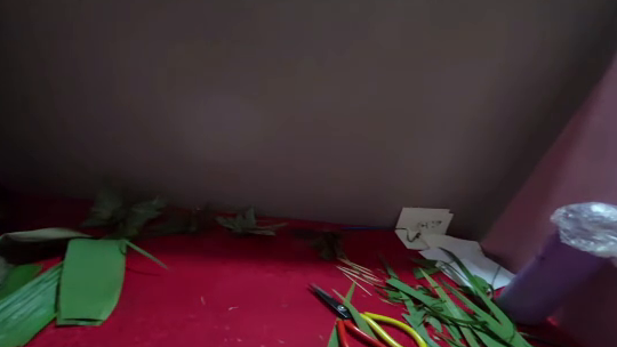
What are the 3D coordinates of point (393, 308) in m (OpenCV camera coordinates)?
(0.107, 0.227, 0.419)

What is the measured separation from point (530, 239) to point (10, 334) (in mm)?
659

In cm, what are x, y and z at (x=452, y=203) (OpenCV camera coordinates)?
(27.0, 7.5, 65.6)

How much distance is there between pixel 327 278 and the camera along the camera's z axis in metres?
0.466

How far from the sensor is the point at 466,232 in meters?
0.657

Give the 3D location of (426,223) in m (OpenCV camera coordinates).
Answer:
(0.227, 0.127, 0.664)

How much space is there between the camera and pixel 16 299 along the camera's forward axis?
1.120ft

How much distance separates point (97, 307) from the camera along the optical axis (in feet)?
1.142

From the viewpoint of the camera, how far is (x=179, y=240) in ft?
1.659

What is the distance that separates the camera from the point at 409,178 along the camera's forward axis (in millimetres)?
651

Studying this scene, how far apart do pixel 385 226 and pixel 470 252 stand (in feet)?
0.528

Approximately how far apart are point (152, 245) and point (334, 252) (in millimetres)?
260

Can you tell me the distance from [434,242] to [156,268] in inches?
18.09

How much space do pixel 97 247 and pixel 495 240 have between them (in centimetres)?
61.8

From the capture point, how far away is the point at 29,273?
38.1cm

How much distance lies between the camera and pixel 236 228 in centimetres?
55.5

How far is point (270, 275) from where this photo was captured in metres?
0.451

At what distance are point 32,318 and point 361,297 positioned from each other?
1.146ft
